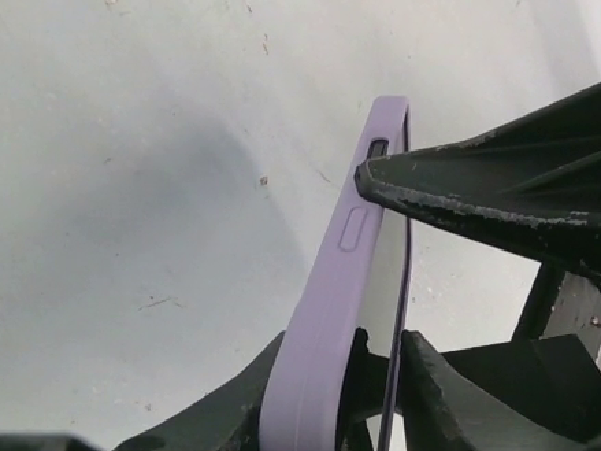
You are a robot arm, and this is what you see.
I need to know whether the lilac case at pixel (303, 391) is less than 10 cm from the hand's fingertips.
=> yep
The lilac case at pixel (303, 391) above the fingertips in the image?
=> nope
